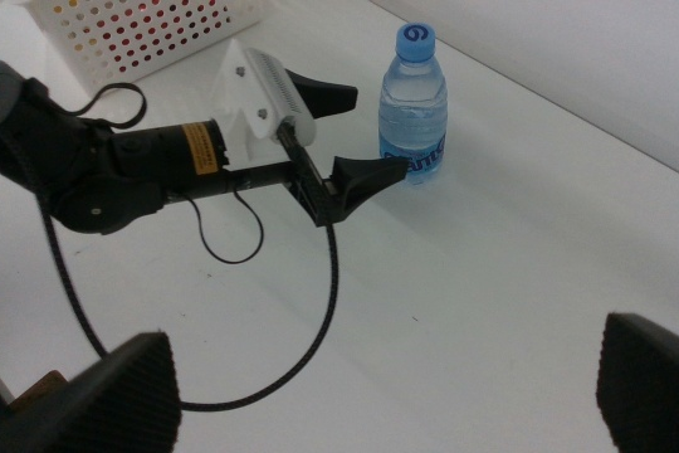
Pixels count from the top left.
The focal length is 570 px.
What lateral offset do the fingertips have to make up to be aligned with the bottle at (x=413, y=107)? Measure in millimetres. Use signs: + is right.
34
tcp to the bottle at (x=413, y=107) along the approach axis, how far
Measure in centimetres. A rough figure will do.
41
